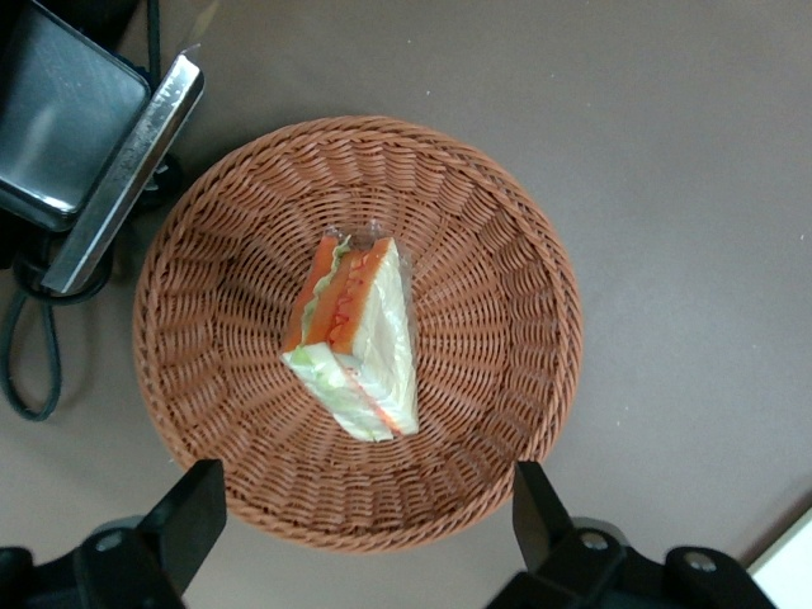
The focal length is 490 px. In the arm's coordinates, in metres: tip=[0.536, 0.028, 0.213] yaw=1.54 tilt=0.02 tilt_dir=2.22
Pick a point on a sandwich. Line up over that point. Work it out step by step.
Sandwich: pixel (357, 341)
Spot straight below the gripper: (382, 378)
Gap right in the picture ~ -0.011 m
Gap up in the picture ~ 0.026 m
Picture right, in the arm's axes = (cos(yaw), sin(yaw)) = (cos(1.54), sin(1.54)) = (0.031, 1.000)
Picture up, in the arm's axes = (-sin(yaw), cos(yaw)) = (-1.000, 0.031)
Move = gap right * picture right + gap up * picture up = -0.011 * (0.031, 1.000) + 0.026 * (-1.000, 0.031) = (-0.026, -0.010) m
Goal = tip + move = (0.536, 0.028) + (-0.026, -0.010) = (0.510, 0.018) m
Length of the move = sqrt((-0.026)**2 + (-0.010)**2) = 0.028 m
Lined up already (within 0.02 m)? 0.028 >= 0.02, so no
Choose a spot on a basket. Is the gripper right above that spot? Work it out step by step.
Basket: pixel (481, 254)
Spot straight below the gripper: (382, 378)
Gap right in the picture ~ 0.069 m
Gap up in the picture ~ 0.063 m
Picture right, in the arm's axes = (cos(yaw), sin(yaw)) = (cos(1.54), sin(1.54)) = (0.031, 1.000)
Picture up, in the arm's axes = (-sin(yaw), cos(yaw)) = (-1.000, 0.031)
Move = gap right * picture right + gap up * picture up = 0.069 * (0.031, 1.000) + 0.063 * (-1.000, 0.031) = (-0.061, 0.071) m
Goal = tip + move = (0.536, 0.028) + (-0.061, 0.071) = (0.475, 0.099) m
Length of the move = sqrt((-0.061)**2 + 0.071**2) = 0.094 m
Lined up (within 0.02 m)? 0.094 >= 0.02, so no
